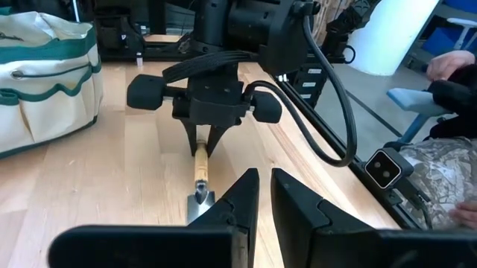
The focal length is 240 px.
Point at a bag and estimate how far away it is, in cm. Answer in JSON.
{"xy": [50, 63], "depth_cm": 25.9}
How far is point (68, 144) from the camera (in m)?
0.331
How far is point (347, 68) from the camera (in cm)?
304.0
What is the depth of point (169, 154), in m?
0.349
